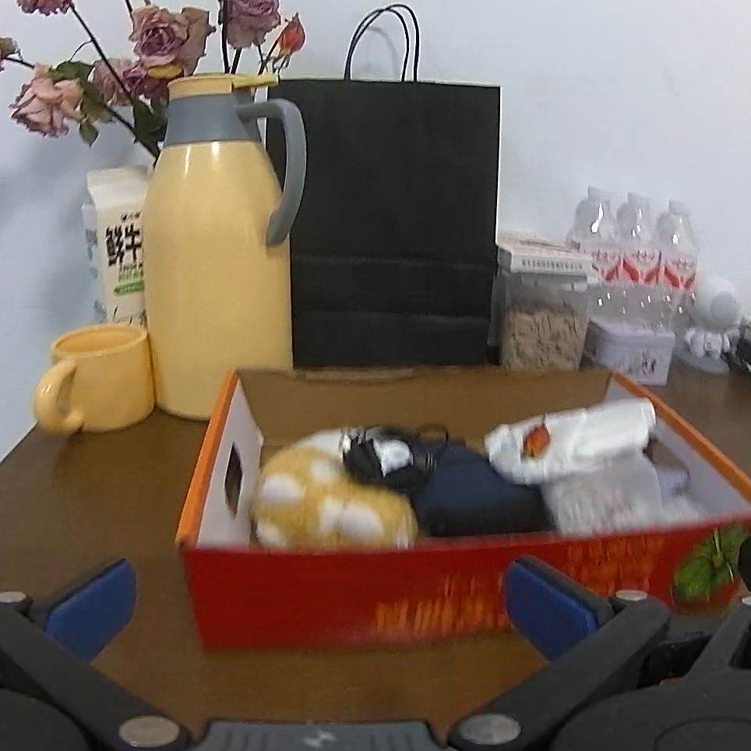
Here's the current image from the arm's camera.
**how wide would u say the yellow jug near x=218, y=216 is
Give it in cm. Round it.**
around 13 cm

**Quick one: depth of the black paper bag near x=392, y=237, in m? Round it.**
around 0.61 m

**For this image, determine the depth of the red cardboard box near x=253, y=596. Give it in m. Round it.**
around 0.26 m

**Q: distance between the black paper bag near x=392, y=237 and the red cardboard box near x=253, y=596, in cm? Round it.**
around 46 cm

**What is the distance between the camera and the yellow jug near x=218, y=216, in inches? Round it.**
around 18 in

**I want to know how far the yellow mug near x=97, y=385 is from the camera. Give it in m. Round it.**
around 0.50 m

